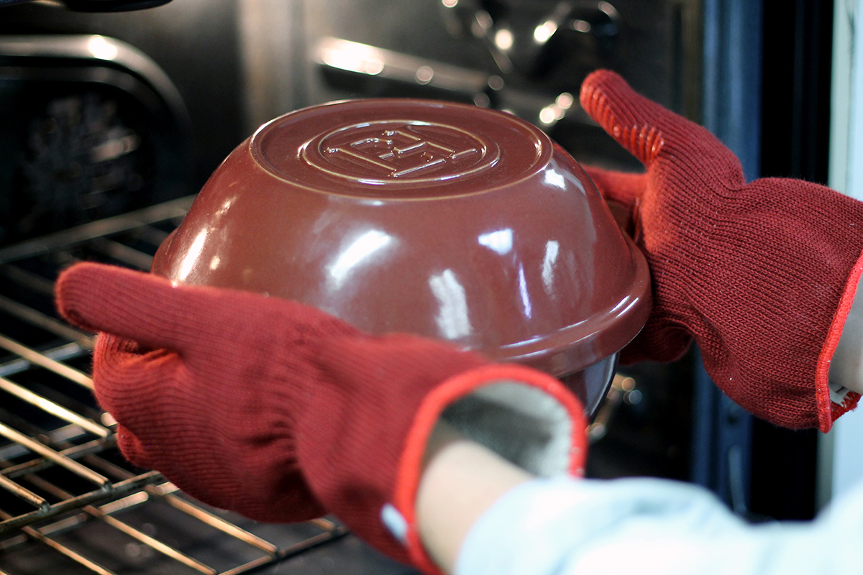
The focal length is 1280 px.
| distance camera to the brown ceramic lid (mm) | 660 |
